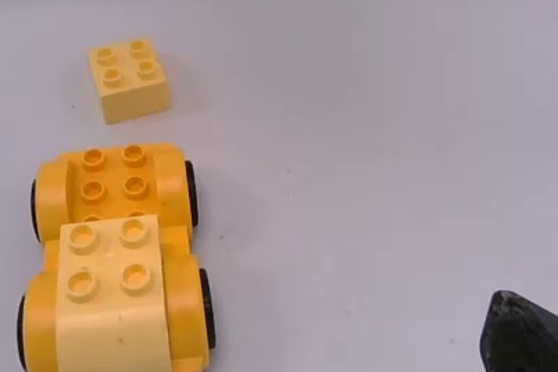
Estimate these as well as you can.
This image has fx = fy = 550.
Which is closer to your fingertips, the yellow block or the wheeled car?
wheeled car
